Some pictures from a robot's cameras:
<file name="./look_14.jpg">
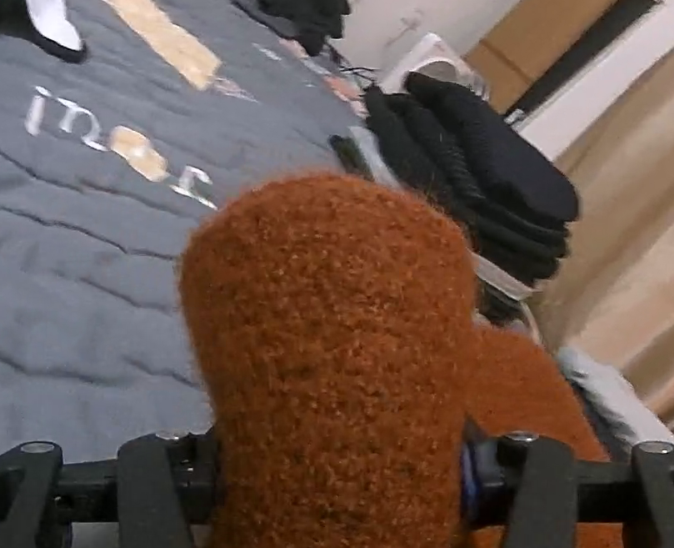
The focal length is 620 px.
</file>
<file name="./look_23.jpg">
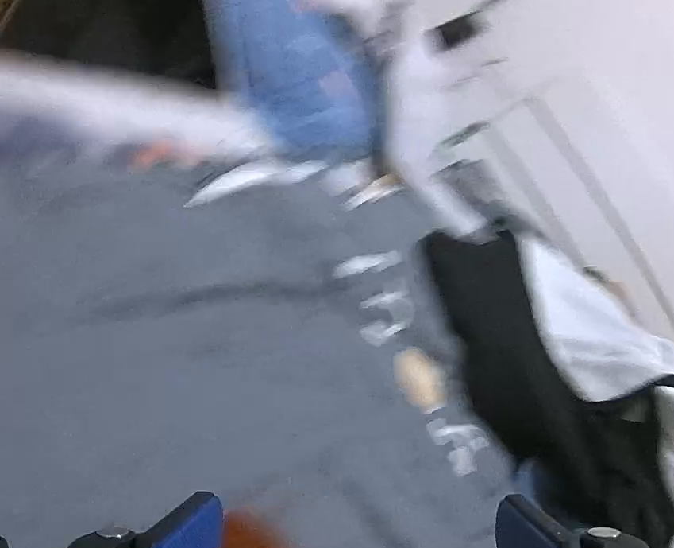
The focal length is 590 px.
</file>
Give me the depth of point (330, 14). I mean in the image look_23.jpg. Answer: 0.779 metres
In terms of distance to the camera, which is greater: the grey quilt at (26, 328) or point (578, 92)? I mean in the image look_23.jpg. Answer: point (578, 92)
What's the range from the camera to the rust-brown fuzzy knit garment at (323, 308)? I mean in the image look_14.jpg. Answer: 0.106 metres
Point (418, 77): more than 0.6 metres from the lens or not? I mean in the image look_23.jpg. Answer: yes
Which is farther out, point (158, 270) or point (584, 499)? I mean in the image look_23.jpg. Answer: point (584, 499)
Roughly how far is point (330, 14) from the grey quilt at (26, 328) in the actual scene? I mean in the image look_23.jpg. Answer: 0.705 metres
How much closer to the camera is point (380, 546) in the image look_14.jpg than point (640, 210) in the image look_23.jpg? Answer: 1.505 metres
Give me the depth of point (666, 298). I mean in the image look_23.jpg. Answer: 1.600 metres
